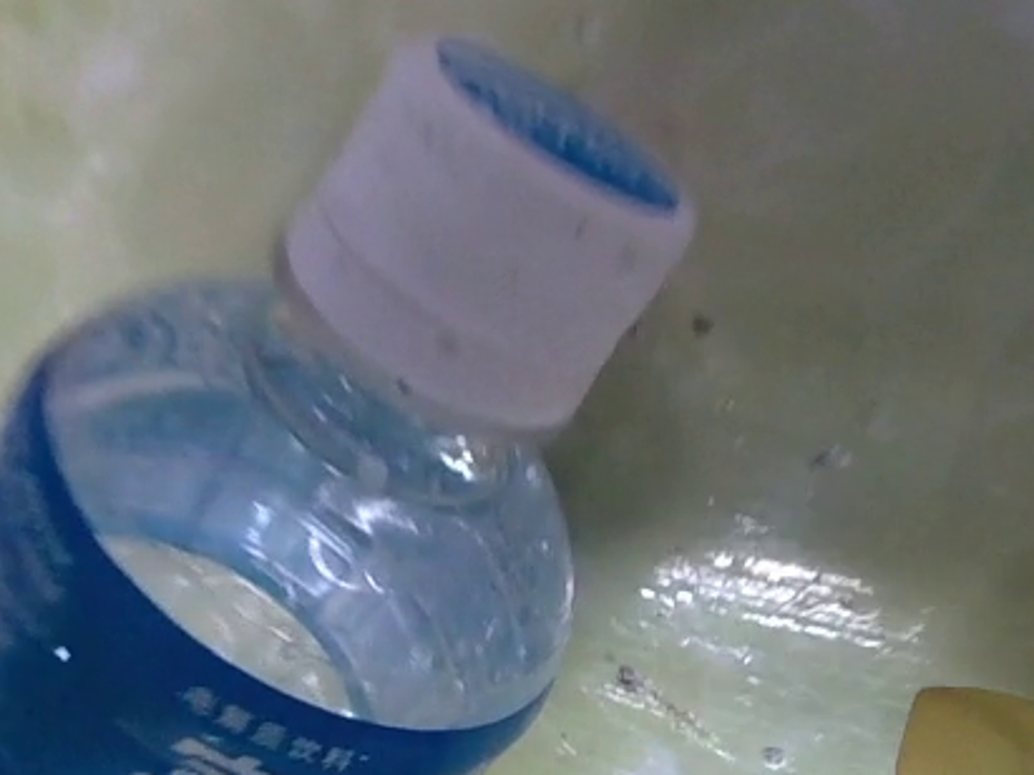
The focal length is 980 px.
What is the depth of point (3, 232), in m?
0.17
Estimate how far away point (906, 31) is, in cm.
9.6
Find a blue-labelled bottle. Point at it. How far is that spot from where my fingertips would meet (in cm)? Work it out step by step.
Where the fingertips would meet: pixel (407, 750), depth ≈ 9.3 cm
Blue-labelled bottle: pixel (250, 597), depth ≈ 8.5 cm
Ahead = object depth − fingertip depth = 8.5 − 9.3 = -0.8 cm
Right of the fingertips ≈ -1.4 cm
Down from the fingertips ≈ -1.6 cm
Straight-line distance = √(ahead² + right² + down²) = √((-0.8)² + (-1.4)² + (-1.6)²) = 2.3 cm
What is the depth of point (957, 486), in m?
0.10
